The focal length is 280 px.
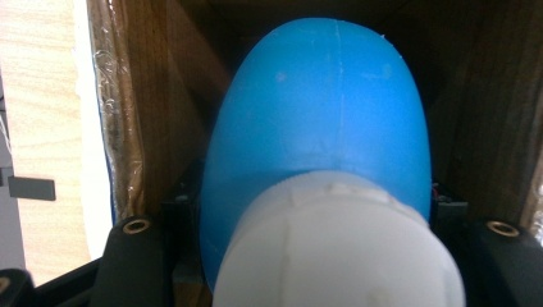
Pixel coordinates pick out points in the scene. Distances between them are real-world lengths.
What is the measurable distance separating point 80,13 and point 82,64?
0.042 m

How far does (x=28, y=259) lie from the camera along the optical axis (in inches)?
11.19

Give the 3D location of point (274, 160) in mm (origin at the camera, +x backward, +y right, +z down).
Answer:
(-67, 1, 2)

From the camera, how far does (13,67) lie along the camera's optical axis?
0.803ft

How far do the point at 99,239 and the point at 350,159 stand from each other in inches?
11.22

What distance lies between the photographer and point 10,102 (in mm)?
252

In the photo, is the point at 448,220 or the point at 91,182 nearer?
the point at 448,220

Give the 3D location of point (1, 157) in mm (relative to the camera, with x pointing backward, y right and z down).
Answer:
(-271, -265, 4)

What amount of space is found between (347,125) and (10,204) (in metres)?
0.356

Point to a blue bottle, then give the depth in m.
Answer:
(320, 120), 0.067 m

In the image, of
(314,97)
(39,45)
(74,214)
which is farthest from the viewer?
(74,214)

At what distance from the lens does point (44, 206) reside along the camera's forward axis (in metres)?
0.271

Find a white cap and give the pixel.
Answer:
[333,250]

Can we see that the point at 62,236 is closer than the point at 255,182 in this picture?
No

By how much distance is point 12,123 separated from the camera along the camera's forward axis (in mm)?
256

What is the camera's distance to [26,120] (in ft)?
0.833

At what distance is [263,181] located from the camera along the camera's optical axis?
2.66 inches

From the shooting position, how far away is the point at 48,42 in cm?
23.8
